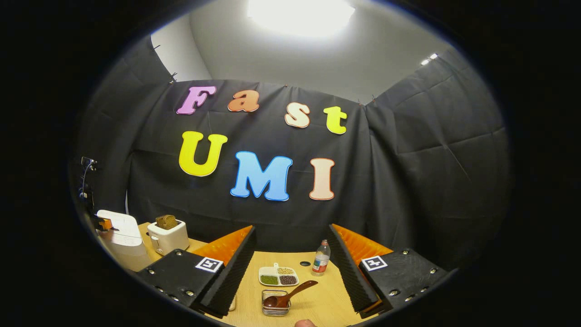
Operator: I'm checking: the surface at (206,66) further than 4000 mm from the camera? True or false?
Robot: false
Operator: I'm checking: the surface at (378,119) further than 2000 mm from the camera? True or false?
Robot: false
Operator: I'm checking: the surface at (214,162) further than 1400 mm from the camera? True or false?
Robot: false
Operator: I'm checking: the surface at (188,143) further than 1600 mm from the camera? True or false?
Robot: false
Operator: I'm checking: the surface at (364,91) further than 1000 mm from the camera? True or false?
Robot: true
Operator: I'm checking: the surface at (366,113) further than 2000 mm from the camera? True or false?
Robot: false
